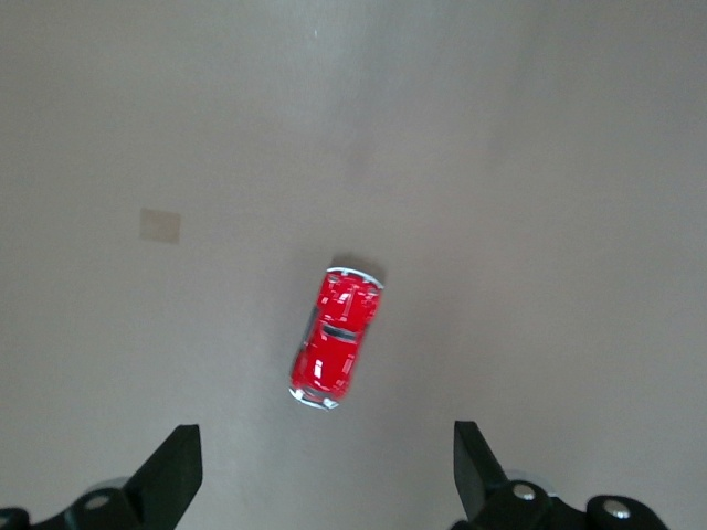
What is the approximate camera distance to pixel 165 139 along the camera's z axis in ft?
1.002

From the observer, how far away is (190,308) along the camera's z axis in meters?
0.336

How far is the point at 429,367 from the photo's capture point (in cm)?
35.4

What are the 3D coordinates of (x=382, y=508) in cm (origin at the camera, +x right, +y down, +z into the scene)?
(2.3, 21.6, 38.5)

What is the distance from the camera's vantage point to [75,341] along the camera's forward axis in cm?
34.0

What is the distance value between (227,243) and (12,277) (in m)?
0.168

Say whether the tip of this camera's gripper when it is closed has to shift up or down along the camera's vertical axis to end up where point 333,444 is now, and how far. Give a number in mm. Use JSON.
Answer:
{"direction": "down", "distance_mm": 89}

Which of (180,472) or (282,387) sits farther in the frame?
(282,387)

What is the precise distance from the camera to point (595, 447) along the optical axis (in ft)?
1.235

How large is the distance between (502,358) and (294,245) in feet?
0.633

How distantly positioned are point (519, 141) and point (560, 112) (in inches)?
1.39

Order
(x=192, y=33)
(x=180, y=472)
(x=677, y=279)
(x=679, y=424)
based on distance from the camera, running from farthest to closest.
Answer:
(x=679, y=424), (x=677, y=279), (x=192, y=33), (x=180, y=472)

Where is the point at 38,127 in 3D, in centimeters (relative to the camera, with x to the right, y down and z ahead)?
(-22.6, -10.1, 30.1)

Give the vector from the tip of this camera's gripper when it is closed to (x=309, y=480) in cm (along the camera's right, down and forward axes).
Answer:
(-3.1, 12.4, 21.2)

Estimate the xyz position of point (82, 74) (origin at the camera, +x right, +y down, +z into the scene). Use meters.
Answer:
(-0.190, -0.135, 0.294)

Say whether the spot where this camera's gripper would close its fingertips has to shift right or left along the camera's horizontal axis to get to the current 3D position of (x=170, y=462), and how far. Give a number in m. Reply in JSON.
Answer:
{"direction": "left", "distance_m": 0.045}

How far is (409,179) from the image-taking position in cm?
31.7

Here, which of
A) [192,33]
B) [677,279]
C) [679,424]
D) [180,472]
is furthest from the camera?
[679,424]

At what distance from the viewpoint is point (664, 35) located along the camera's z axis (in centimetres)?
29.8

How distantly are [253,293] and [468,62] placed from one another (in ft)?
0.760

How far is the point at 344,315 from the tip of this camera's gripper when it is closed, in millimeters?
153

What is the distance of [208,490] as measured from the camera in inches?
14.81

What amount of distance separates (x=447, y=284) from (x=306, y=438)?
0.587 feet

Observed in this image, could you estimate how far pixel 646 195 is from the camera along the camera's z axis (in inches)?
12.78

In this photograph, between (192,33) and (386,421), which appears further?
(386,421)

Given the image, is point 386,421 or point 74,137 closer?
point 74,137

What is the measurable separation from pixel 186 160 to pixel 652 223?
0.357 m
